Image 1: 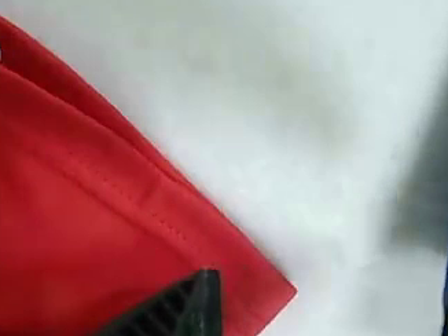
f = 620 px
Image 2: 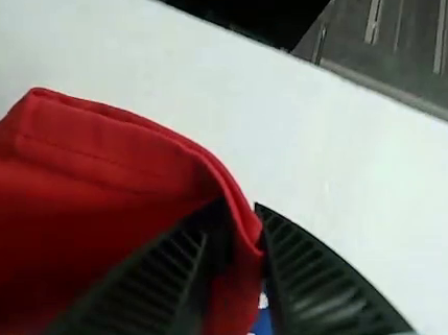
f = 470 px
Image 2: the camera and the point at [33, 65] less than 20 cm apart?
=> Nope
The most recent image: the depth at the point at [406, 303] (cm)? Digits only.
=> 33.2
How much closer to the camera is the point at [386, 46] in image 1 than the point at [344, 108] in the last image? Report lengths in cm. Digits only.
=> 23.9
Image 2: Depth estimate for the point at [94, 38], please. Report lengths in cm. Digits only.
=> 35.3
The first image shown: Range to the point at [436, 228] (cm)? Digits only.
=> 15.1
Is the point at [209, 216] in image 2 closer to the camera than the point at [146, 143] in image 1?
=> Yep
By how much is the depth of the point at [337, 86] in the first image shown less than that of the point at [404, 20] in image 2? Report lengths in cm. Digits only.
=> 112.0
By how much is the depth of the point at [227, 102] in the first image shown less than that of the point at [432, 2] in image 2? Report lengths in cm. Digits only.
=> 115.9
